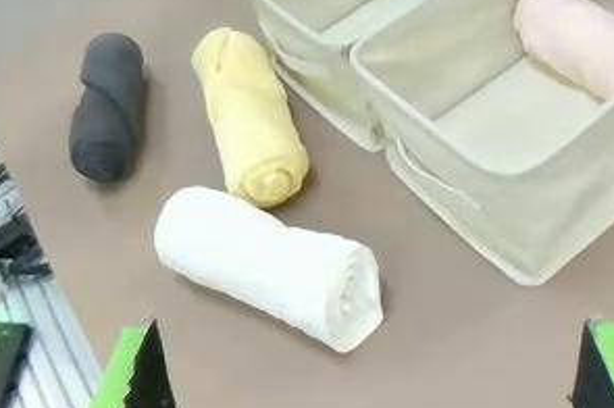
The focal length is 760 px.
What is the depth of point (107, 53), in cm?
87.4
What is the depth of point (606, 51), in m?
0.664
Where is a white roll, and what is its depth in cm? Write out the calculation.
Location: (311, 279)
Opposite edges: (252, 305), (290, 226)
Span in pixels = √((290 - 252)² + (305 - 226)²) = 88 px
Physical span ≈ 7.3 cm
Depth = focal length × physical span / span in pixels = 760 × 7.3 / 88 = 63.0 cm
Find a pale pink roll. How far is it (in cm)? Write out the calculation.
Location: (571, 34)
Opposite edges: (565, 75), (603, 8)
Span in pixels = √((603 - 565)² + (75 - 8)²) = 77 px
Physical span ≈ 7.4 cm
Depth = focal length × physical span / span in pixels = 760 × 7.4 / 77 = 73.0 cm
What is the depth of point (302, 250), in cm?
59.5
